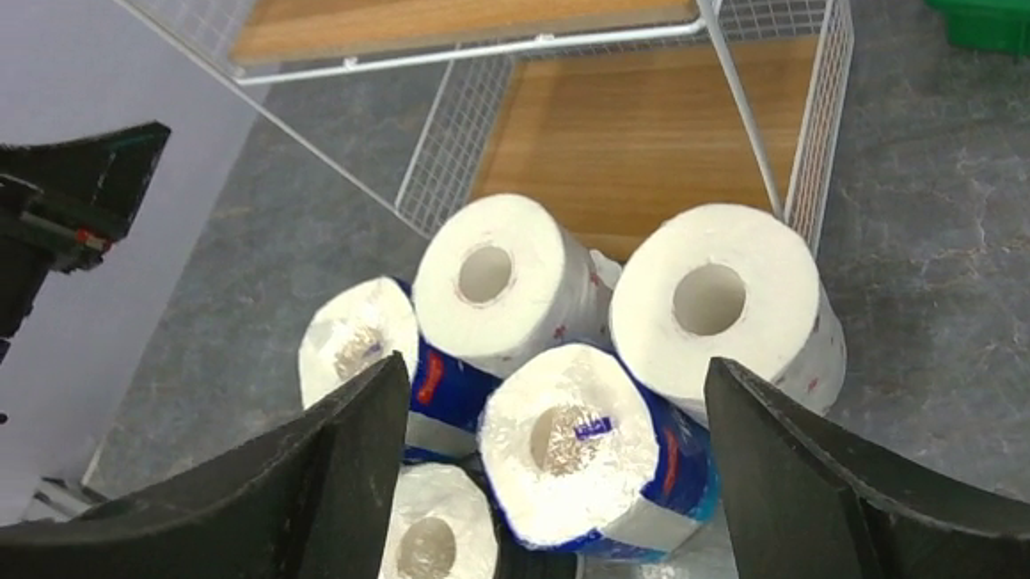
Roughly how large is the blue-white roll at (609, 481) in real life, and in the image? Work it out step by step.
Real span ~ 14.1 cm
Endpoints: (495, 391), (682, 540)
Apparent span = sqrt((682 - 495)**2 + (540 - 391)**2) = 239 px
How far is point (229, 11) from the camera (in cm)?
86.8
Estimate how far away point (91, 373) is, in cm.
77.7
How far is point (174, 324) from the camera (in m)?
0.754
